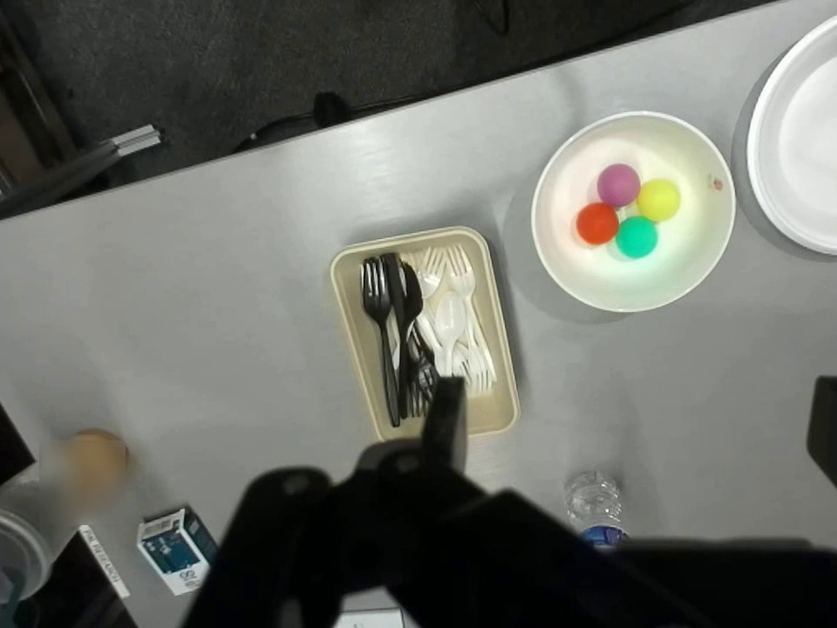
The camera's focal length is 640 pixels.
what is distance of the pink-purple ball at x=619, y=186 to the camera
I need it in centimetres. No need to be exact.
Close to 58 cm.

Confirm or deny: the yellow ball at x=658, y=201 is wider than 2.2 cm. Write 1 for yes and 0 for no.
1

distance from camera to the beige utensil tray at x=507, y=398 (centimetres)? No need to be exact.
Its depth is about 68 cm.

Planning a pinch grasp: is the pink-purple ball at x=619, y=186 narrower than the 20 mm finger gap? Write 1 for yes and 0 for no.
0

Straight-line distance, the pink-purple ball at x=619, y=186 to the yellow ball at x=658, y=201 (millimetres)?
Roughly 39 mm in a straight line.

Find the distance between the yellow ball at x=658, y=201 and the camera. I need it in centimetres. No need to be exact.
Its depth is about 59 cm.

